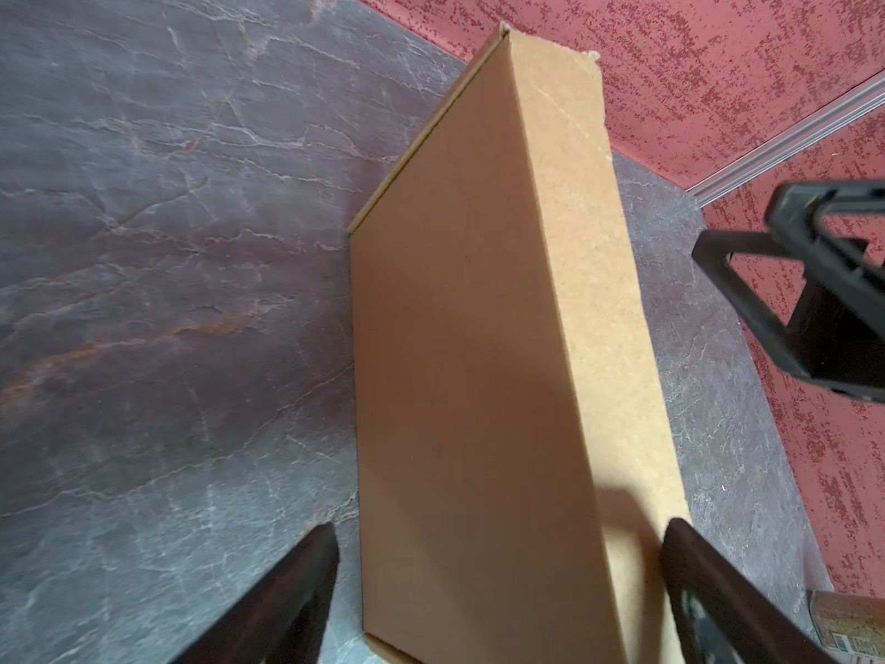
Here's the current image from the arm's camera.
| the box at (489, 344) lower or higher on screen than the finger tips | higher |
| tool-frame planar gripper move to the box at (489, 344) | 1 millimeter to the left / 29 millimeters up |
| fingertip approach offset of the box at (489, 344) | 46 millimeters |
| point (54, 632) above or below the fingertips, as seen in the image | below |
